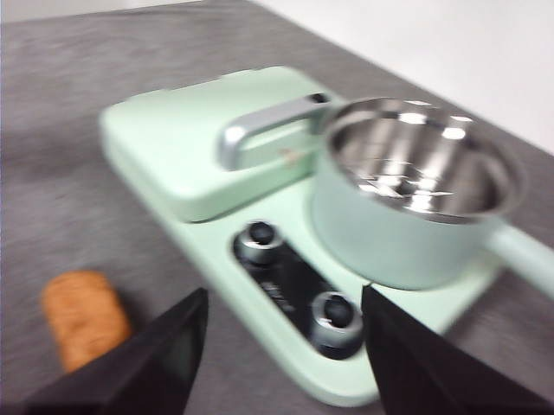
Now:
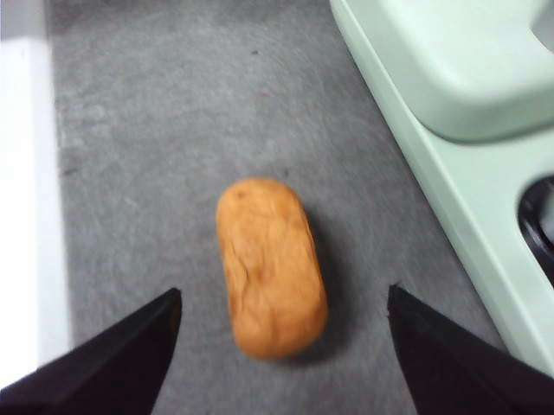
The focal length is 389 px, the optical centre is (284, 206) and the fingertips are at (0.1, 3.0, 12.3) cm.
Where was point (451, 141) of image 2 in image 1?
[196, 223]
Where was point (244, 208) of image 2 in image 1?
[62, 288]
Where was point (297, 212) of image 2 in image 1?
[102, 282]
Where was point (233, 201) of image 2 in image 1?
[52, 286]
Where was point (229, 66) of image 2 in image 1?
[40, 209]
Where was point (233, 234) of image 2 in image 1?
[55, 305]
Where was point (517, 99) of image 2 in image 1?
[214, 195]
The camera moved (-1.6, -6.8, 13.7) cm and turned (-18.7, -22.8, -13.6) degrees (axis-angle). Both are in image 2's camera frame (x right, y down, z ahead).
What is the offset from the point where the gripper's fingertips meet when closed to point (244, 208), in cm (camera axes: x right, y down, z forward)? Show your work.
Match in image 1: (62, 288)
Lens distortion: small
Without the rotation = (62, 288) rotated by (18.7, 22.8, 13.6) degrees = (239, 126)
Disparity in y = 126 - 208 = -82 px
Pixels from centre = 126 - 206 = -80 px
Depth = (focal length * move down - pixels from centre * move ahead) / disparity = (389 * (-6.8) - (-80) * 13.7) / (-82) = (-2645.2 - (-1096)) / (-82) = -1549.2 / (-82) = 18.9 cm
Right of the camera = (x - centre x) * depth / focal length = (244 - 284) * 18.9 / 389 = -1.9 cm
Down from the camera = (y - centre y) * depth / focal length = (208 - 206) * 18.9 / 389 = 0.1 cm
Offset = (right, down, depth) - fingertips = (-1.9, 0.1, 18.9) - (0.1, 3.0, 12.3) = (-2.0, -2.9, 6.6) cm
Between the fingers? no
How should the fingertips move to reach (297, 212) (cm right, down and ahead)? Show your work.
Match in image 1: (102, 282)
Lens distortion: small
Without the rotation = (102, 282) rotated by (18.7, 22.8, 13.6) degrees = (271, 129)
Disparity in y = 129 - 212 = -83 px
Pixels from centre = 129 - 206 = -77 px
Depth = (focal length * move down - pixels from centre * move ahead) / disparity = (389 * (-6.8) - (-77) * 13.7) / (-83) = (-2645.2 - (-1054.9)) / (-83) = -1590.3 / (-83) = 19.2 cm
Right of the camera = (x - centre x) * depth / focal length = (297 - 284) * 19.2 / 389 = 0.6 cm
Down from the camera = (y - centre y) * depth / focal length = (212 - 206) * 19.2 / 389 = 0.3 cm
Offset = (right, down, depth) - fingertips = (0.6, 0.3, 19.2) - (0.1, 3.0, 12.3) = (0.5, -2.7, 6.9) cm
Between the fingers? no
